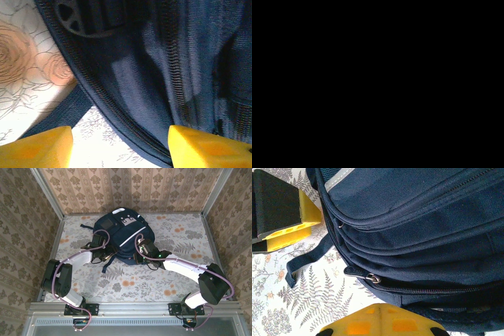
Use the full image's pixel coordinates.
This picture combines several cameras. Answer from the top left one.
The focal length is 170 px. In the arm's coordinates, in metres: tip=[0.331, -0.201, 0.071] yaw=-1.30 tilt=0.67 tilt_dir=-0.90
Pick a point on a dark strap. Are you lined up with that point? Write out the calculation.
Dark strap: pixel (62, 115)
Where the gripper would land if lowered vertically: (85, 106)
Gap right in the image ~ -0.017 m
Gap up in the image ~ -0.005 m
Image right, in the arm's axes = (cos(yaw), sin(yaw)) = (cos(-1.30), sin(-1.30)) = (0.267, -0.964)
Image up, in the arm's axes = (-sin(yaw), cos(yaw)) = (0.964, 0.267)
Move = gap right * image right + gap up * image up = -0.017 * (0.267, -0.964) + (-0.005) * (0.964, 0.267) = (-0.009, 0.015) m
Goal = tip + move = (0.331, -0.201) + (-0.009, 0.015) = (0.322, -0.186) m
Length of the move = sqrt((-0.009)**2 + 0.015**2) = 0.017 m
Lined up (within 0.02 m)? 0.017 < 0.02, so yes
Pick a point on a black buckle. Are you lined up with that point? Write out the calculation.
Black buckle: pixel (87, 5)
Where the gripper would land if lowered vertically: (85, 106)
Gap right in the image ~ -0.011 m
Gap up in the image ~ 0.069 m
Image right, in the arm's axes = (cos(yaw), sin(yaw)) = (cos(-1.30), sin(-1.30)) = (0.267, -0.964)
Image up, in the arm's axes = (-sin(yaw), cos(yaw)) = (0.964, 0.267)
Move = gap right * image right + gap up * image up = -0.011 * (0.267, -0.964) + 0.069 * (0.964, 0.267) = (0.064, 0.029) m
Goal = tip + move = (0.331, -0.201) + (0.064, 0.029) = (0.395, -0.172) m
Length of the move = sqrt(0.064**2 + 0.029**2) = 0.070 m
Lined up (within 0.02 m)? 0.070 >= 0.02, so no
